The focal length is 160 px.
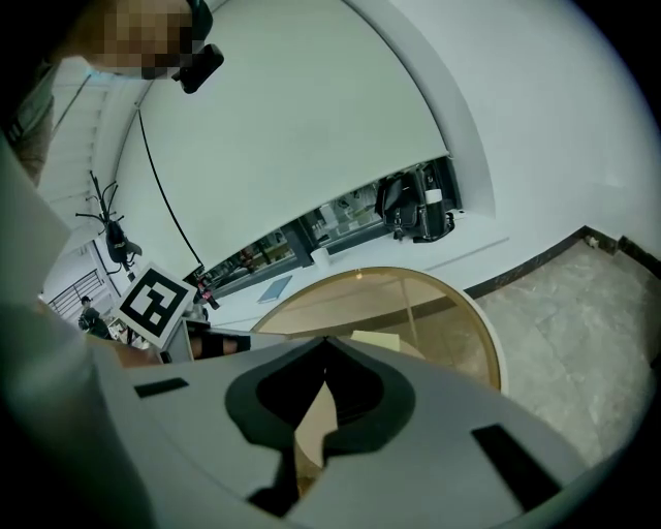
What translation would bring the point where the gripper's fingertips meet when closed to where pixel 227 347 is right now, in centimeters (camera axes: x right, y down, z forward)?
(-9.2, 3.2, 2.1)

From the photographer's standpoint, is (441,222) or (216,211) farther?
(216,211)

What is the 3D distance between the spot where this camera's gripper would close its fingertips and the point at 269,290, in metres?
0.849

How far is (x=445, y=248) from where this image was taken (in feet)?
1.674

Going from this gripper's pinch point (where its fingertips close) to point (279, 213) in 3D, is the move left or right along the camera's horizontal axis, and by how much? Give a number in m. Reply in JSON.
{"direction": "left", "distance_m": 0.243}

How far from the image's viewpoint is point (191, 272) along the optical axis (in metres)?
1.143

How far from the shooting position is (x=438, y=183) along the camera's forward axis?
50.2cm

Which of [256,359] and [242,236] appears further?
[242,236]

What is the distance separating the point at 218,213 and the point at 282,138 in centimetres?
59.1

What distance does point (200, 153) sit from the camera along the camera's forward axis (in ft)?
2.223

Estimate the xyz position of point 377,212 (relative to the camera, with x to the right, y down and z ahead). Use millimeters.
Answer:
(339, -338, 998)

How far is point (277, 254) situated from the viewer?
7.040ft

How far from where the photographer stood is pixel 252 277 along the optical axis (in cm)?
117.7

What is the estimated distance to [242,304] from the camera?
3.053 feet

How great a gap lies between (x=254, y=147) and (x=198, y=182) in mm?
479

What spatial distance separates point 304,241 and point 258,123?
0.686 meters

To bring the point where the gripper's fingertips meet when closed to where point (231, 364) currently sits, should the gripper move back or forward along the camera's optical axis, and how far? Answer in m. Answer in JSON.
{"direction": "back", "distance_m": 0.047}

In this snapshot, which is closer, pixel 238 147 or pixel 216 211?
pixel 238 147

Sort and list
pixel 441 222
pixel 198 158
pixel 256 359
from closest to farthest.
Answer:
pixel 256 359 → pixel 441 222 → pixel 198 158

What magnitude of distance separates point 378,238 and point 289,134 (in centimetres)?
68.7

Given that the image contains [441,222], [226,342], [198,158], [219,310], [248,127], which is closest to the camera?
[226,342]

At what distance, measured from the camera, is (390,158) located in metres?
0.575

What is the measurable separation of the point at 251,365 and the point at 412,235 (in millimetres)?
688

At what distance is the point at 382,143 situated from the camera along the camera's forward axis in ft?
1.811

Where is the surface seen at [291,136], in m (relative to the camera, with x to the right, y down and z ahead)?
(-0.164, -0.580, 0.598)

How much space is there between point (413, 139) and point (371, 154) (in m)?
0.202

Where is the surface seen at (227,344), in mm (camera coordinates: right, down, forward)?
(-98, 81, 128)
